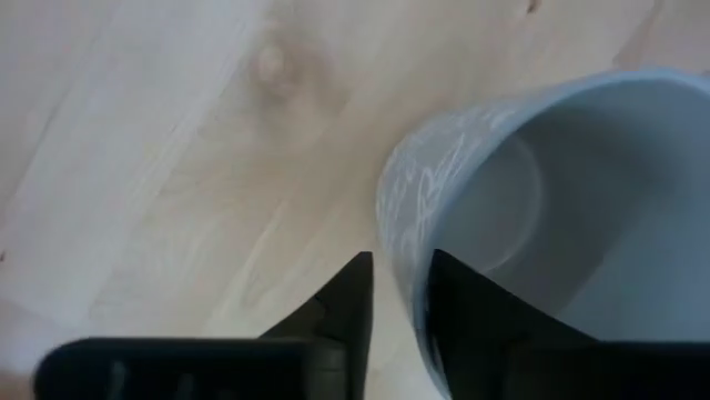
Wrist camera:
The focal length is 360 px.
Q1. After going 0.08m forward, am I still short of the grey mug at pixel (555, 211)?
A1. No

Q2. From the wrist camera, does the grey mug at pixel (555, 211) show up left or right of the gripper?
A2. Right

